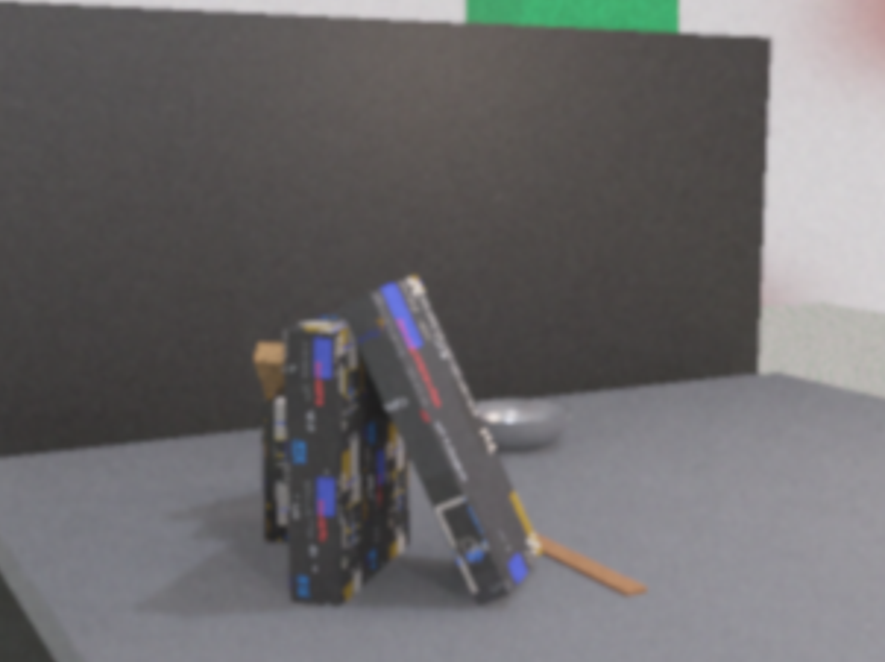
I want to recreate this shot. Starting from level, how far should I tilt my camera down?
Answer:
9°
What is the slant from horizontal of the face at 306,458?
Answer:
90°
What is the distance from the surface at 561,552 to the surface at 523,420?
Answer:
356 millimetres
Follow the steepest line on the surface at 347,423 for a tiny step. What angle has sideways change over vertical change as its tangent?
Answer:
0°
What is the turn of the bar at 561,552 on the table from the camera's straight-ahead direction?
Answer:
28°
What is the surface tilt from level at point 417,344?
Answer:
65°
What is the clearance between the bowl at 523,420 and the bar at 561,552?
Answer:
206 millimetres
